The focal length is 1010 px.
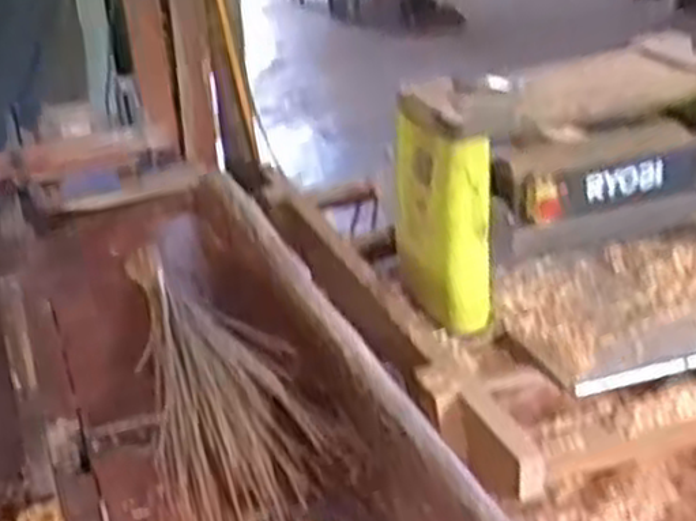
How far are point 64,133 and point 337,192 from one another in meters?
0.666

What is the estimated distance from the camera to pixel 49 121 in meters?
2.292

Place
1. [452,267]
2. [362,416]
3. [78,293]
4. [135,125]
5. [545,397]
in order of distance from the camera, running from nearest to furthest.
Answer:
[362,416] → [545,397] → [452,267] → [78,293] → [135,125]

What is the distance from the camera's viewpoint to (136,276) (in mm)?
1874

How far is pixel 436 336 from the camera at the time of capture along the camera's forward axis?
1.683 m

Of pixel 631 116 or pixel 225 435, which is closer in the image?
pixel 225 435

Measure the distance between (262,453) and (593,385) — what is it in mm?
557

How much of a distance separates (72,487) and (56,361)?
39.2 cm

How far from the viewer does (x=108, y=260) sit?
2051 mm

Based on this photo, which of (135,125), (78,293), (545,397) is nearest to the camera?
(545,397)

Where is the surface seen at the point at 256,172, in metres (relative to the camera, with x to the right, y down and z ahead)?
(-0.225, -0.215, 2.471)

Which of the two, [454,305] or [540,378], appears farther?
[454,305]

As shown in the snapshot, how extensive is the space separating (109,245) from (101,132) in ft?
0.936

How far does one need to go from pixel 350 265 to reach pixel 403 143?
31.1 centimetres

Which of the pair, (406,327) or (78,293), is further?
(78,293)

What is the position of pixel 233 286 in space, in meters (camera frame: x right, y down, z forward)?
(-0.232, 0.052, 2.027)

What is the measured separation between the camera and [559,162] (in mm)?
2094

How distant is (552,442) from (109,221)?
1.150m

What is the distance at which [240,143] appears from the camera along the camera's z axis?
2.524 metres

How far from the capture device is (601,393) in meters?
1.540

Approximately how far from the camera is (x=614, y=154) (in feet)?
6.334

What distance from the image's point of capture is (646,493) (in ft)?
7.226

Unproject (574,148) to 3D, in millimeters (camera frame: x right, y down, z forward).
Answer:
(432, -214, 2042)
